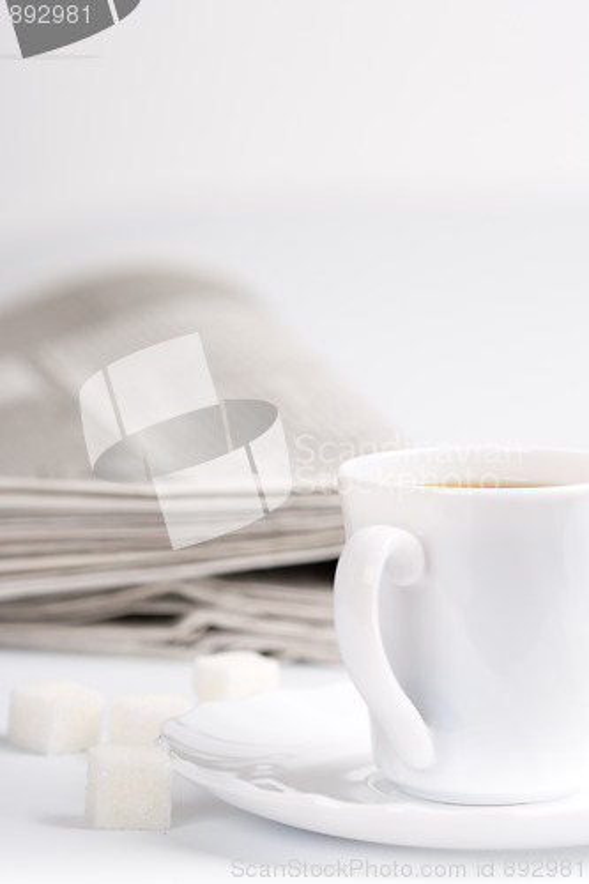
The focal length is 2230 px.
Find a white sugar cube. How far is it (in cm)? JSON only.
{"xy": [55, 716], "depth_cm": 49.2}
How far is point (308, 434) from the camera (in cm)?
58.7
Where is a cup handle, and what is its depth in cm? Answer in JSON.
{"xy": [367, 635], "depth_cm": 41.5}
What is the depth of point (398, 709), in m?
0.42
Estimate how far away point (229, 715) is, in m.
0.47
